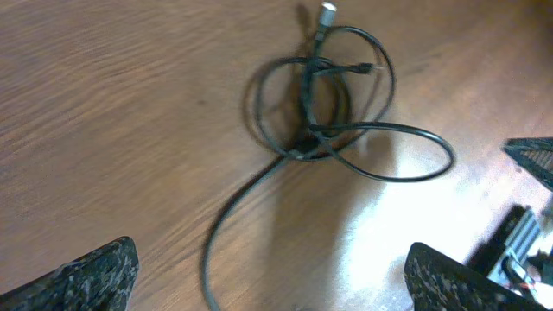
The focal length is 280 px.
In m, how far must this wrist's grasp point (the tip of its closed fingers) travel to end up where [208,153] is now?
0.22

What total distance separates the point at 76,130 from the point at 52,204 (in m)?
0.07

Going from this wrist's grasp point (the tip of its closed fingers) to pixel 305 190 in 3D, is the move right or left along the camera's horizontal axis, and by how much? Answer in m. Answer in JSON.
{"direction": "right", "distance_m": 0.035}

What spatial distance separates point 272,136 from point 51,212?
8.69 inches

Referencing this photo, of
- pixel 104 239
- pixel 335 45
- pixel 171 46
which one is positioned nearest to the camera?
pixel 104 239

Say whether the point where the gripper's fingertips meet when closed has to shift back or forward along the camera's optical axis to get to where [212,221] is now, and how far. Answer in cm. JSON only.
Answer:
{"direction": "forward", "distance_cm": 20.1}

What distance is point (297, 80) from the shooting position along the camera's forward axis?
34.0 cm

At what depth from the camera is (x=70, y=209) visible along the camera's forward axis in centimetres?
24.8

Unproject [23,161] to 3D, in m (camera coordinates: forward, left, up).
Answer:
(0.236, 0.216, -0.004)

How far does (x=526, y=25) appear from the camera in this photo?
54.2cm

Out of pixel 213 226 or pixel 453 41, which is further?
pixel 453 41

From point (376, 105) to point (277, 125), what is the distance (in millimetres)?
152

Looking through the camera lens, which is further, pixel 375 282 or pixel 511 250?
pixel 511 250

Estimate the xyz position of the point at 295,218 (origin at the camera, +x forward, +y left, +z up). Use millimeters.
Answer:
(335, -22, -75)

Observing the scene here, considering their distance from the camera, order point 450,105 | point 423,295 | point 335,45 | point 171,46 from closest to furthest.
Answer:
point 423,295, point 171,46, point 335,45, point 450,105

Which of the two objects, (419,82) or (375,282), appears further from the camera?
(419,82)

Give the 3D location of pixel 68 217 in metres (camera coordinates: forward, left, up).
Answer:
(0.248, 0.186, -0.054)

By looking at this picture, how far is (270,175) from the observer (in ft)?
1.06

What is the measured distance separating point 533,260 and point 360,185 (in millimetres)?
388

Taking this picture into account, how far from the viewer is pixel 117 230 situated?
0.860 ft

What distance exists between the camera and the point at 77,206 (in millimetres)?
250

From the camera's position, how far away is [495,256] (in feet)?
1.51

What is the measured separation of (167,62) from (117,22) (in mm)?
56

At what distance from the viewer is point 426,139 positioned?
424 mm

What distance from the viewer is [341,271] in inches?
14.09

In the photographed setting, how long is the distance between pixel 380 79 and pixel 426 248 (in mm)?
347

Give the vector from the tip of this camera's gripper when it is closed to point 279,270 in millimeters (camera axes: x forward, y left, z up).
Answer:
(229, -3, -99)
